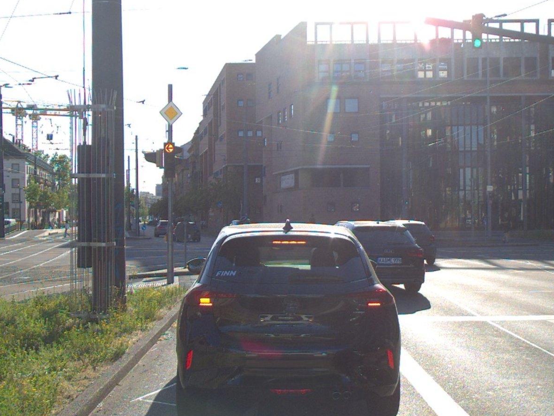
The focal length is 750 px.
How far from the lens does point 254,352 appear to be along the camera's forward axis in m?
5.17

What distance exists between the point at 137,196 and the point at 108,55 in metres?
67.6

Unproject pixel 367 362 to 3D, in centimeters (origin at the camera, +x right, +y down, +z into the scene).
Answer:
(62, 100, 512)

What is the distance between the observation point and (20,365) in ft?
23.4

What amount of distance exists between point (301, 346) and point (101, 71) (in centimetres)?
686

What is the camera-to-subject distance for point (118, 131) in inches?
431

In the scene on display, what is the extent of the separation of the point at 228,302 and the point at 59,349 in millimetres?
2734

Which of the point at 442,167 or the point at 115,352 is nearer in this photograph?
the point at 115,352

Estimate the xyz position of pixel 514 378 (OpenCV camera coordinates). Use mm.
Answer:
(2314, 1585, 7260)

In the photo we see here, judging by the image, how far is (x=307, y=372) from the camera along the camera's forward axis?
18.0 feet

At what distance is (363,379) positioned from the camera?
17.2ft

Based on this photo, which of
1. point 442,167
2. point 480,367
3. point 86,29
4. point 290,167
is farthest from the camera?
point 290,167

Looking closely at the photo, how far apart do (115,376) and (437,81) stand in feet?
235

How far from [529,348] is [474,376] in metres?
1.81

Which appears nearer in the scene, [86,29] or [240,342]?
[240,342]

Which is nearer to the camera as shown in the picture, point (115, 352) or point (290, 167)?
point (115, 352)

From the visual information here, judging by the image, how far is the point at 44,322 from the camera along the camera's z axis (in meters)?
10.8

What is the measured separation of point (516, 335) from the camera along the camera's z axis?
9.84 meters

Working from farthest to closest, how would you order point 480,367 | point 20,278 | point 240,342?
1. point 20,278
2. point 480,367
3. point 240,342

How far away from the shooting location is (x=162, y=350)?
863cm

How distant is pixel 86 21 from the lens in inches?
416

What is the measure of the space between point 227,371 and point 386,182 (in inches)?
2777

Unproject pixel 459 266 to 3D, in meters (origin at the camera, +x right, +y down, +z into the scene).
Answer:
(5.94, 1.82, 24.38)
